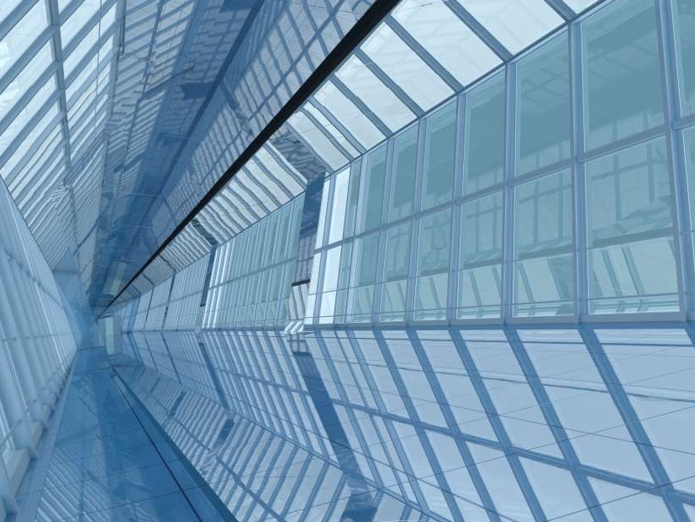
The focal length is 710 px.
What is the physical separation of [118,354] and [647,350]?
74.9 ft

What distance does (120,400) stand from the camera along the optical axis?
10.2 metres

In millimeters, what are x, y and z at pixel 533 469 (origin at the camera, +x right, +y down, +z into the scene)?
(849, 902, 3764)

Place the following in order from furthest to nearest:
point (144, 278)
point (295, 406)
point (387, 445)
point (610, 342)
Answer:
point (144, 278) → point (610, 342) → point (295, 406) → point (387, 445)

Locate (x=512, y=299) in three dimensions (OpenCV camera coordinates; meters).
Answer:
(2.70, 0.57, 12.57)

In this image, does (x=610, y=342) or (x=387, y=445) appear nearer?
(x=387, y=445)

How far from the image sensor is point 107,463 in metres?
5.73

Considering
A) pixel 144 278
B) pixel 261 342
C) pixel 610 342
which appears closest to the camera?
pixel 610 342

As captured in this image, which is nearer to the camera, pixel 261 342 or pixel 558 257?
pixel 261 342

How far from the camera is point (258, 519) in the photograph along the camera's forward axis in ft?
12.1

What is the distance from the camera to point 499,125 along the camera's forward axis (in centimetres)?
4144

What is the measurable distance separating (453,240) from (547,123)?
3053 cm

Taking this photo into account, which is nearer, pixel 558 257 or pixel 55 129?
pixel 55 129

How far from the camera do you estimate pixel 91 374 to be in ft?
56.6

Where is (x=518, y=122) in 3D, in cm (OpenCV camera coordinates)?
(1009, -789, 4187)

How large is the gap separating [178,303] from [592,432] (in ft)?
178

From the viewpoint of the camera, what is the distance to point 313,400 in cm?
725

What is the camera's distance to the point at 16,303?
10189 mm

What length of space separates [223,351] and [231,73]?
994cm

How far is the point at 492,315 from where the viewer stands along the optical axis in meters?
37.8

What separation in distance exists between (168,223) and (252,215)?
6.74 metres

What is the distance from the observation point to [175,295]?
56674 millimetres

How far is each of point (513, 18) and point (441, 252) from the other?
28527mm
